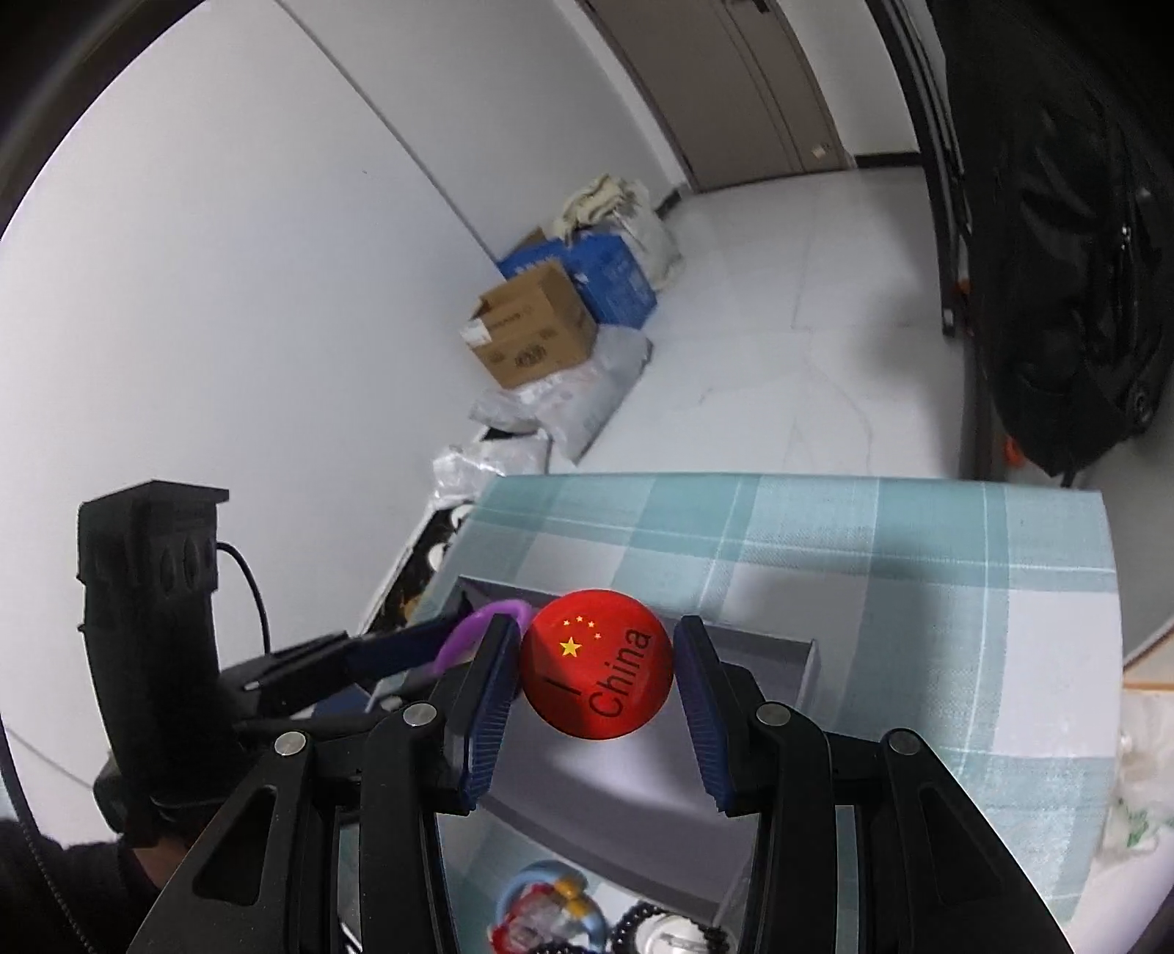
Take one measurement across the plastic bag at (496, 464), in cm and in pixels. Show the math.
Physical size ≈ 29.2 cm
Edge pixels: (434, 480), (549, 451)
Size in pixels = sqrt((549 - 434)^2 + (480 - 451)^2) = 119 px
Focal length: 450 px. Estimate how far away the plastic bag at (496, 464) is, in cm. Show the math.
Distance from the camera = focal length * physical size / size in pixels = 450 * 29.2 / 119 = 110.4 cm
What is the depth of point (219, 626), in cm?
68.1
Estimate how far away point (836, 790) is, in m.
0.06
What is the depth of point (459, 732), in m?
0.07
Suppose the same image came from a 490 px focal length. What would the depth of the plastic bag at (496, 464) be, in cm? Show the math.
Distance from the camera = focal length * physical size / size in pixels = 490 * 29.2 / 119 = 120.2 cm
